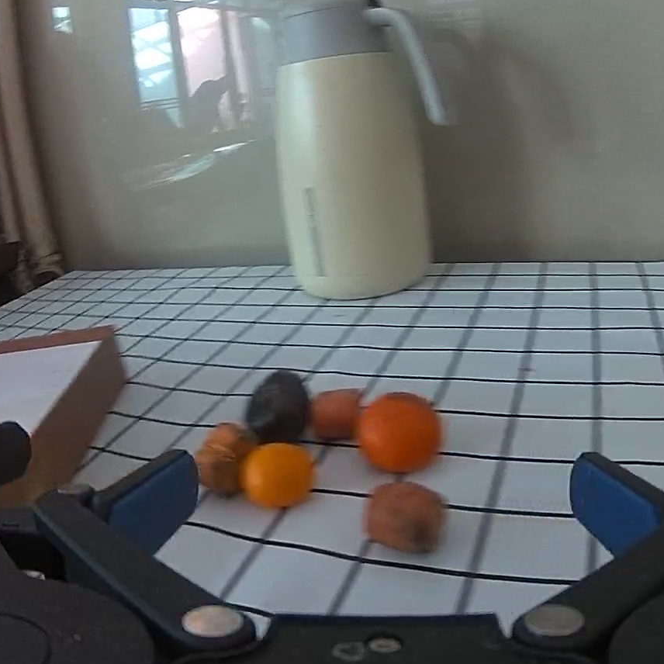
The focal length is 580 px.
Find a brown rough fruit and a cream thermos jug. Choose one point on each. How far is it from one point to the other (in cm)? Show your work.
Brown rough fruit: at (406, 516), depth ≈ 21.8 cm
Cream thermos jug: at (345, 123), depth ≈ 46.9 cm
Difference in the image plane ≈ 24.7 cm
Depth difference = 46.9 − 21.8 = 25.1 cm
Straight-line distance = √(difference in the image plane² + depth difference²) = √(24.7² + 25.1²) = 35.2 cm
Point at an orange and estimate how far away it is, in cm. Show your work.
Pixel: (397, 428)
Edges: (357, 432), (440, 432)
Apparent size = 440 − 357 = 83 px
Actual size ≈ 4.1 cm
Depth = focal length × actual size / apparent size = 580 × 4.1 / 83 = 28.7 cm
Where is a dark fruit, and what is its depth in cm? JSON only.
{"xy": [276, 414], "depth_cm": 30.3}
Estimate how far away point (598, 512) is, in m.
0.113
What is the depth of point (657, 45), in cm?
47.5
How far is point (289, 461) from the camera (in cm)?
26.2
